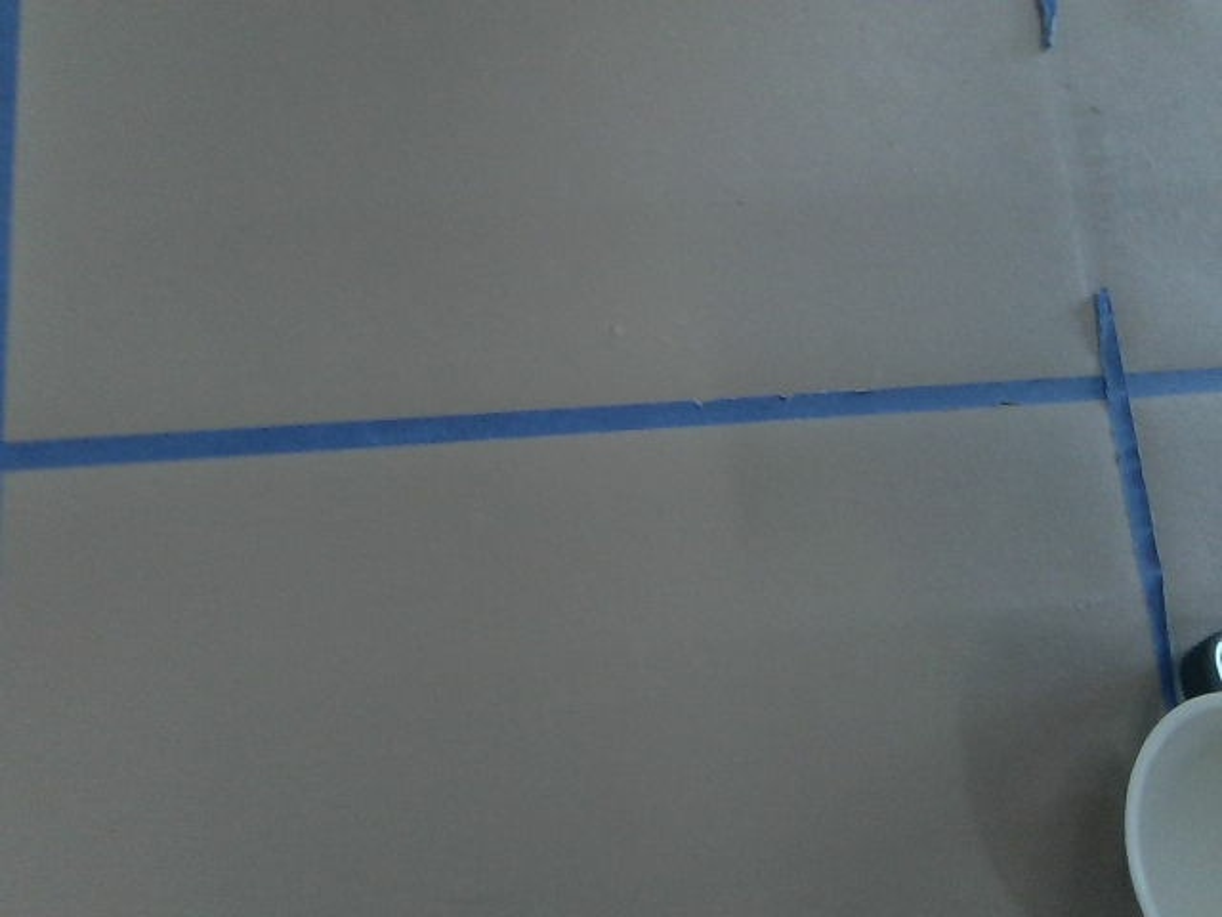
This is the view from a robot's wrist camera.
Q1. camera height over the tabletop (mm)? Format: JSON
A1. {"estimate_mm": 305}

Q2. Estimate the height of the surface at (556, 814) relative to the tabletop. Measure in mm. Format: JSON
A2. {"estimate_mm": 0}

